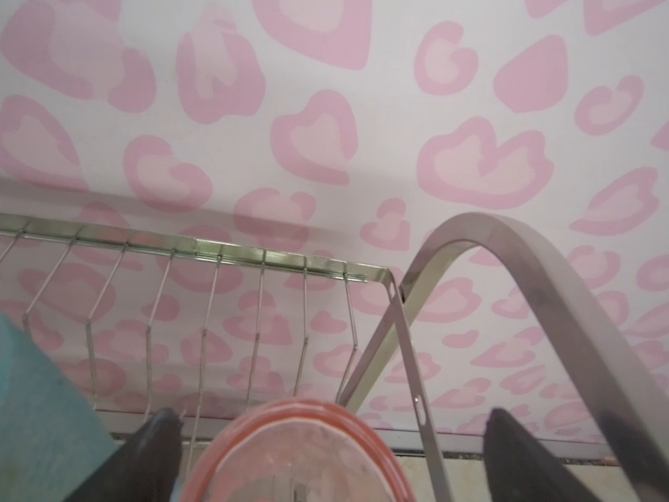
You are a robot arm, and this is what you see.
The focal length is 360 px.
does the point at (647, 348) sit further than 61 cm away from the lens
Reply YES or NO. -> NO
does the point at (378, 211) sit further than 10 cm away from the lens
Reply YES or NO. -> YES
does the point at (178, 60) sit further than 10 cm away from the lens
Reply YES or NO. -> YES
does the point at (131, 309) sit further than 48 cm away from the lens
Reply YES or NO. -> NO
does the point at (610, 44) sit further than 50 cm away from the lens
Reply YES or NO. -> NO
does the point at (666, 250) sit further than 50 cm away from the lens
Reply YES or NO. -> NO
